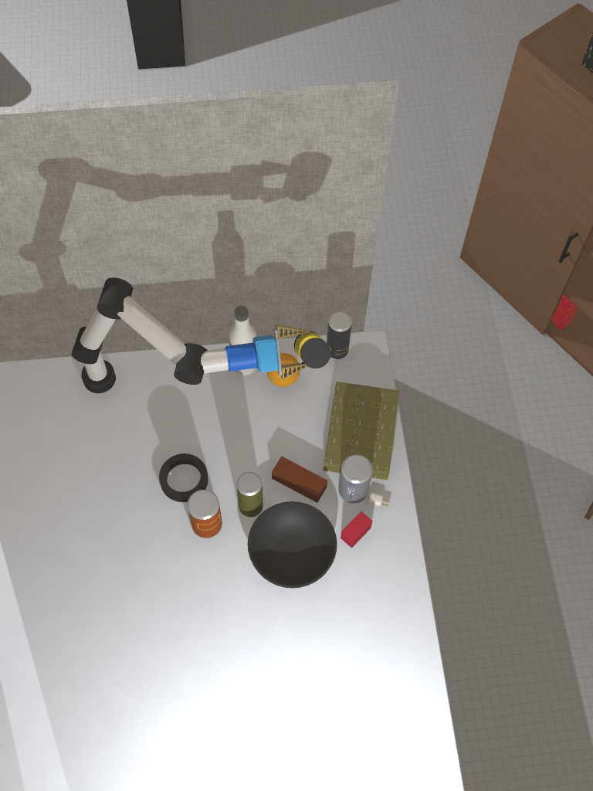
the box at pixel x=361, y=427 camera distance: 2.2 m
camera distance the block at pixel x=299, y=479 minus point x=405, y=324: -1.0 m
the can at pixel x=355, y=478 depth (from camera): 2.1 m
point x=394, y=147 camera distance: 3.5 m
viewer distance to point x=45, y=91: 3.6 m
